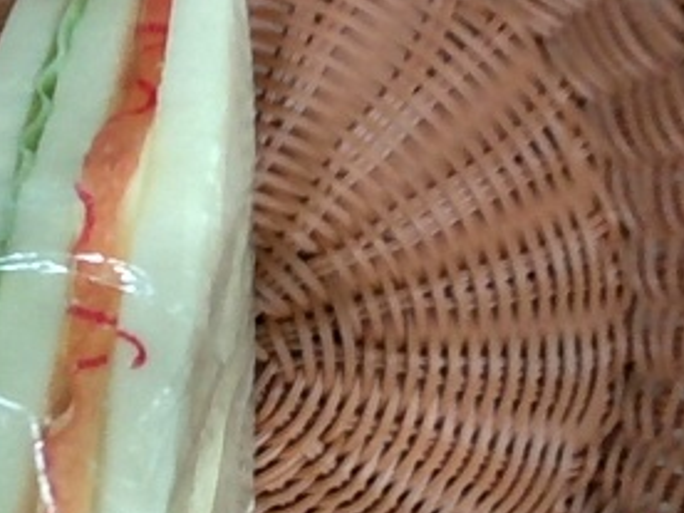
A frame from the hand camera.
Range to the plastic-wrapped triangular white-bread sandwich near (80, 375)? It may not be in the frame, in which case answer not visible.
14.4cm.
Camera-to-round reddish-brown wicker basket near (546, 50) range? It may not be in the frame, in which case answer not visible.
22.0cm.
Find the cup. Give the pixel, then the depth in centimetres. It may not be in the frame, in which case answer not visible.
not visible
